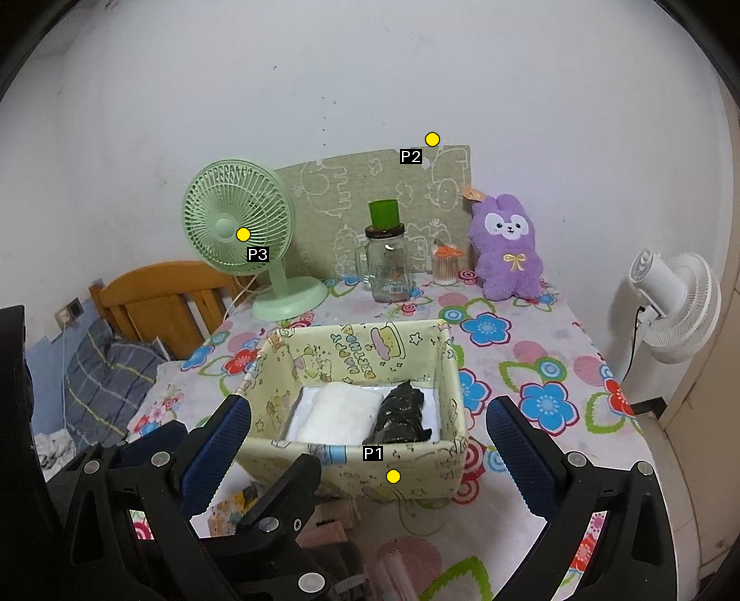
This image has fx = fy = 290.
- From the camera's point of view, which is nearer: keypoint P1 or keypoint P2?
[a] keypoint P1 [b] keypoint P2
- [a] keypoint P1
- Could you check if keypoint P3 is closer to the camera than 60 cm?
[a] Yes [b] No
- [a] Yes
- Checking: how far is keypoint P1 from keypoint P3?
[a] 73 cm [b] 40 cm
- [b] 40 cm
